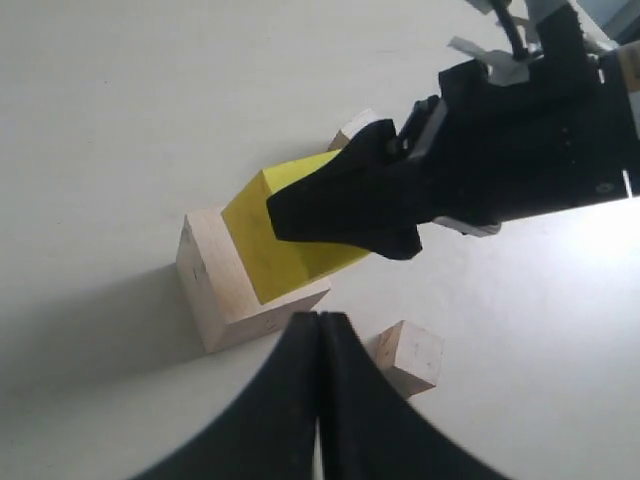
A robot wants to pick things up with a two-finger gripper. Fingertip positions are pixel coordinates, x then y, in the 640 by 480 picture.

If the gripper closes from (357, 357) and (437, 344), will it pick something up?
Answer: Yes

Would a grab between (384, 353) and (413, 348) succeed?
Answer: No

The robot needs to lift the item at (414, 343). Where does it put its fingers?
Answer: [[376, 318], [422, 411]]

